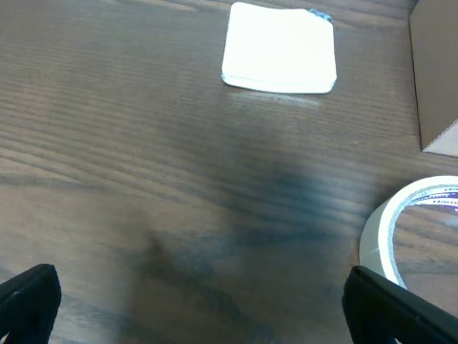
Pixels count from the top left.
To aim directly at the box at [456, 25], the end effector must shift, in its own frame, up.
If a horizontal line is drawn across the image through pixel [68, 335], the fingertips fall above it.
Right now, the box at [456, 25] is 22.4 centimeters from the gripper tips.
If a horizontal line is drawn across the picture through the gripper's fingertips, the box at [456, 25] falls above it.
